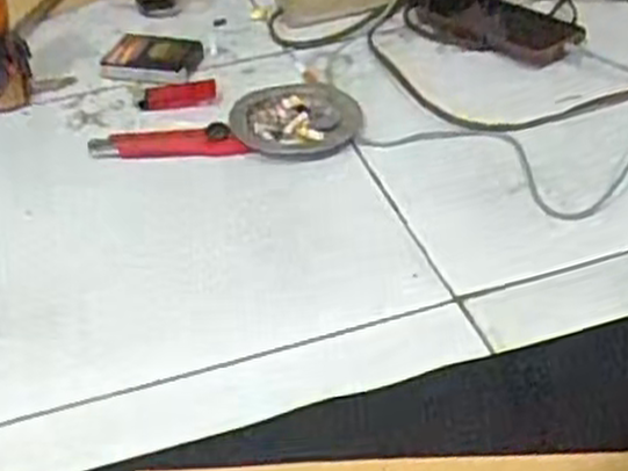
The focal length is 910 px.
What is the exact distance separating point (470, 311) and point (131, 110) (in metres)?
0.390

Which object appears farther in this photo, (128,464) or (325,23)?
(325,23)

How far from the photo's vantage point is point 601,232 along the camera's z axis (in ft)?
2.261

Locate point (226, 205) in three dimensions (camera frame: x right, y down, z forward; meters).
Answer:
(-0.070, -0.024, 0.731)

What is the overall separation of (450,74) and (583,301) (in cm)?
29.5

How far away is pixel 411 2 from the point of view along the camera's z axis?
0.955 metres

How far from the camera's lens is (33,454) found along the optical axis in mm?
551

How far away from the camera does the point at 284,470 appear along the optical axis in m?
0.528

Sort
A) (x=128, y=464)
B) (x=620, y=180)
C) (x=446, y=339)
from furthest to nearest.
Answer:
1. (x=620, y=180)
2. (x=446, y=339)
3. (x=128, y=464)

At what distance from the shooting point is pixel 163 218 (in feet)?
2.395

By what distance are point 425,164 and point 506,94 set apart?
11.8cm

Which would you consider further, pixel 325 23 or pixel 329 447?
pixel 325 23

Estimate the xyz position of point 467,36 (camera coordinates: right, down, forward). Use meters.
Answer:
(0.156, -0.203, 0.931)

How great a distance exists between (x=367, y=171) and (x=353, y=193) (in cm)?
2.4

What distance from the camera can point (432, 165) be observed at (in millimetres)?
757

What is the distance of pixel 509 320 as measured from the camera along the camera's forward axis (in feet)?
2.052

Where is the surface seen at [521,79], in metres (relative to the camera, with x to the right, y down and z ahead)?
(0.191, -0.144, 0.842)

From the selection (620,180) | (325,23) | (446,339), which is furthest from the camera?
(325,23)

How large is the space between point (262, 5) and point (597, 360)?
570mm

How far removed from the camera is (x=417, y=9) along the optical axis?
95.5 centimetres

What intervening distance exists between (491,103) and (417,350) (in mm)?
297

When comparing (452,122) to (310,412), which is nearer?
(310,412)

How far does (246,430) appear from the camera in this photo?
0.572 m
